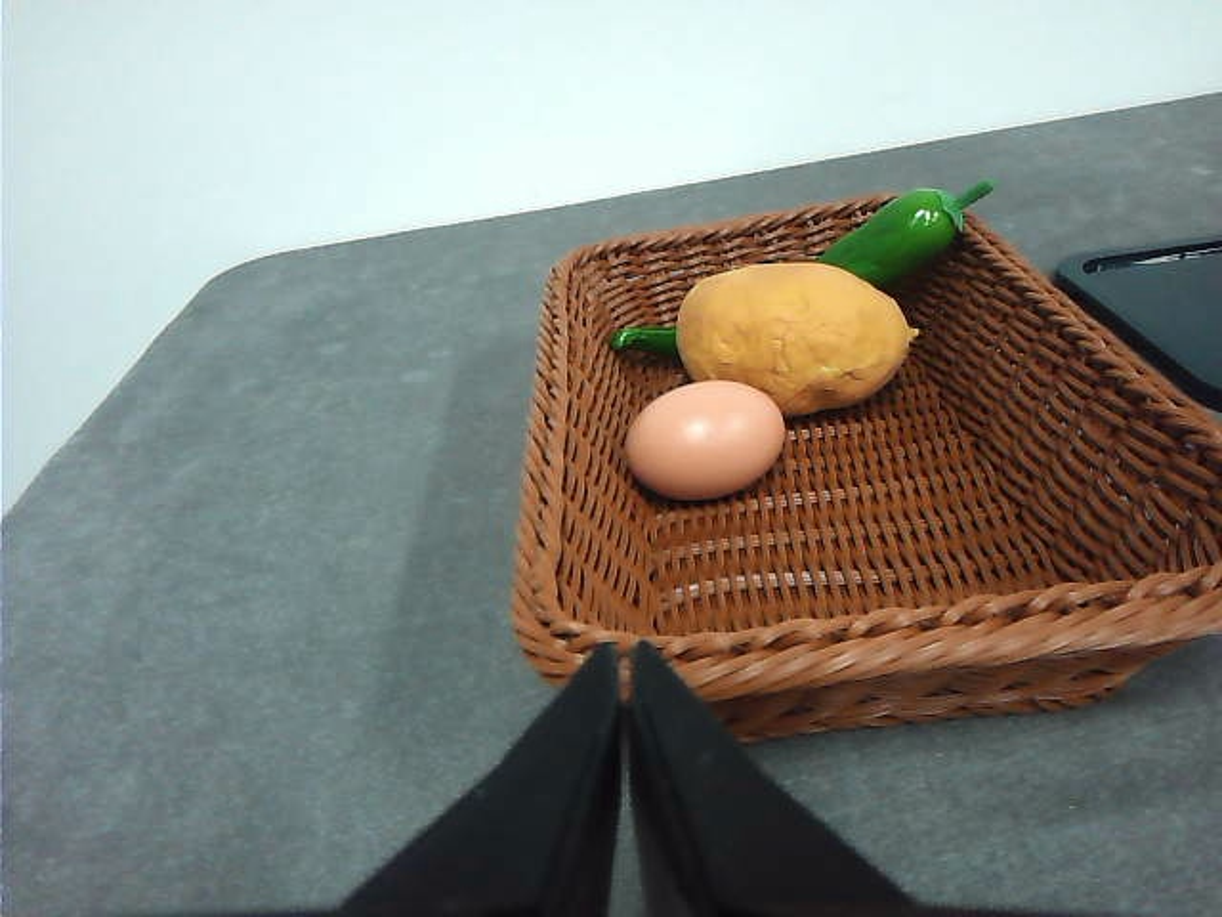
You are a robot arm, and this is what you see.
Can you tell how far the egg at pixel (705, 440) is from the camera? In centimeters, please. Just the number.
31.0
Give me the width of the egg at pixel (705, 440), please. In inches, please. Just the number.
2.3
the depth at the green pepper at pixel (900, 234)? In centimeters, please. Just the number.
38.0
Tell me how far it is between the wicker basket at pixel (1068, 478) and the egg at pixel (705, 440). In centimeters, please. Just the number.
11.8
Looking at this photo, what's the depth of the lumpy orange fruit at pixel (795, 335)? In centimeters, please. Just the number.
33.4
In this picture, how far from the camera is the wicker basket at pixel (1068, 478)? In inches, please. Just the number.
10.9
